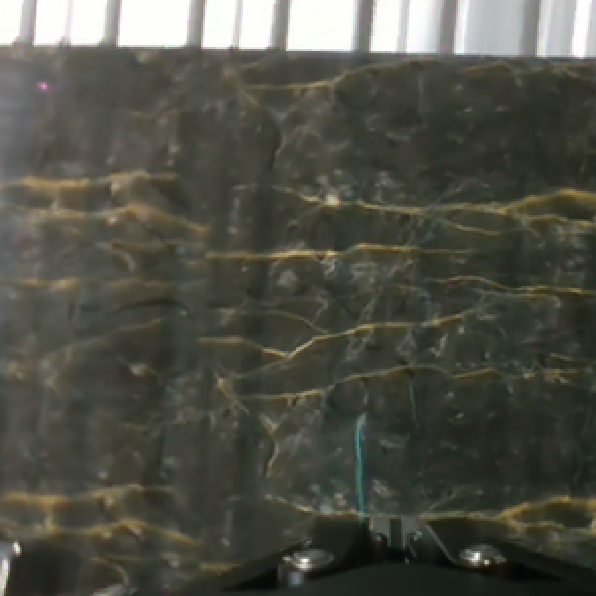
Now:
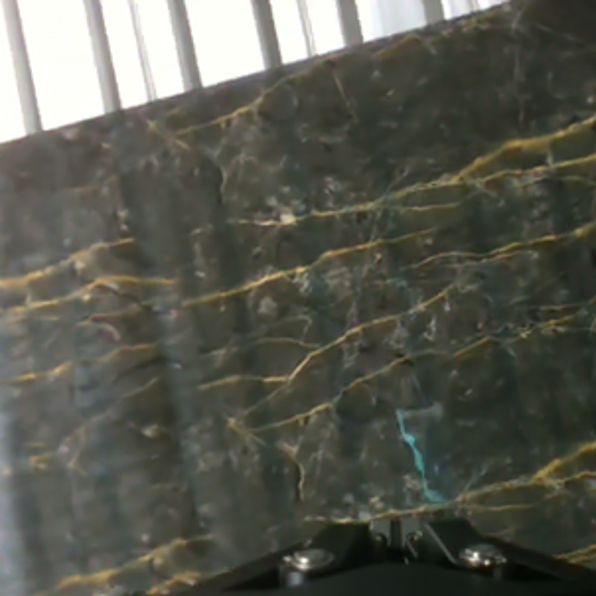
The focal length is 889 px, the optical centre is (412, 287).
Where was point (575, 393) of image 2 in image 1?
[561, 445]
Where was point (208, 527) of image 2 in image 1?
[168, 480]
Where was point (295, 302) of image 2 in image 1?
[316, 284]
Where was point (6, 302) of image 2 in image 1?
[31, 202]
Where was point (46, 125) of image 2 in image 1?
[122, 41]
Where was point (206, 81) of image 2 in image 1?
[291, 46]
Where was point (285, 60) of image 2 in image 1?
[373, 49]
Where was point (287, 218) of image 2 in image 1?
[331, 199]
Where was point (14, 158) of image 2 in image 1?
[82, 64]
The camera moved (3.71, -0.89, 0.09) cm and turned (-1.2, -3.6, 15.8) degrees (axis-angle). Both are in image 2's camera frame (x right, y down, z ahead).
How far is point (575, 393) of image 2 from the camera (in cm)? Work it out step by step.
In image 1: (561, 445)
Lens distortion: small
Corrected for the turn = (561, 445) rotated by (1.2, 3.6, -15.8) degrees = (653, 373)
Shift in x = 653 - 575 = 78 px
Pixels from centre = 653 - 412 = 241 px
Depth = (focal length * move right - pixels from centre * move ahead) / shift = (889 * 3.71 - 241 * 0.09) / 78 = (3298.19 - 21.69) / 78 = 3276.5 / 78 = 42.0 cm
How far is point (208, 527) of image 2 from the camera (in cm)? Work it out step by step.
In image 1: (168, 480)
Lens distortion: small
Corrected for the turn = (168, 480) rotated by (1.2, 3.6, -15.8) degrees = (285, 509)
Shift in x = 285 - 208 = 77 px
Pixels from centre = 285 - 412 = -127 px
Depth = (focal length * move right - pixels from centre * move ahead) / shift = (889 * 3.71 - (-127) * 0.09) / 77 = (3298.19 - (-11.43)) / 77 = 3309.62 / 77 = 43.0 cm
